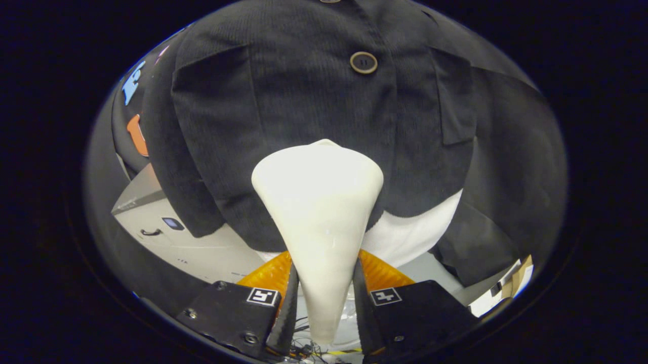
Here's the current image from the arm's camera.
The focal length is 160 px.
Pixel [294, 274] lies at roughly 10cm from the camera.
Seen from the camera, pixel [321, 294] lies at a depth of 9cm.
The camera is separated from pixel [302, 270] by 10cm.
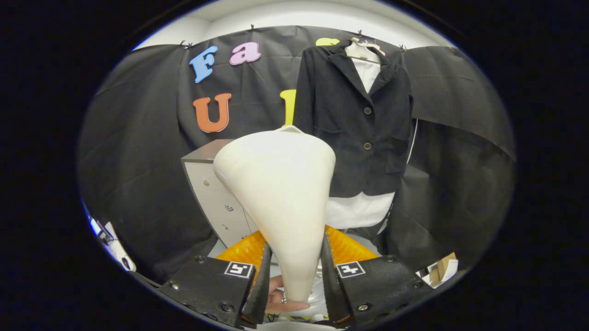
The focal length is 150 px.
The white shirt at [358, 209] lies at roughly 48cm from the camera.
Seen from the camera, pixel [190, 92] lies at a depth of 58cm.
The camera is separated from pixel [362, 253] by 8cm.
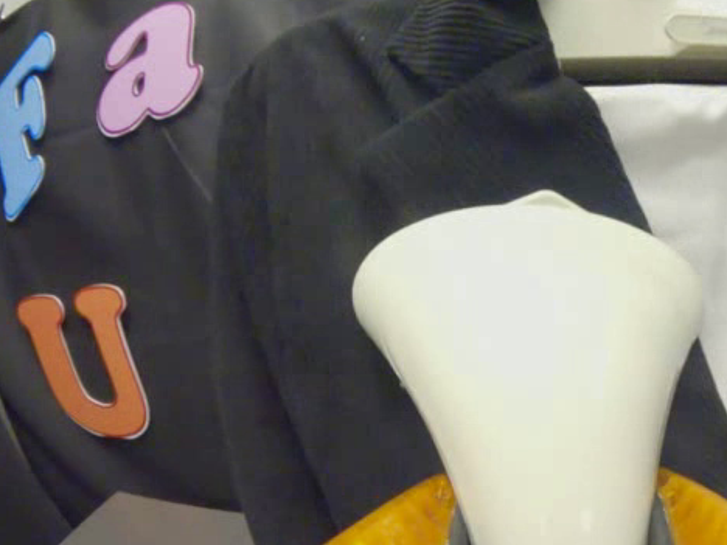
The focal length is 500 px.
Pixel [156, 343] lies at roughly 73cm from the camera.
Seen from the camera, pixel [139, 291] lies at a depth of 72cm.
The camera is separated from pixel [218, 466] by 74cm.
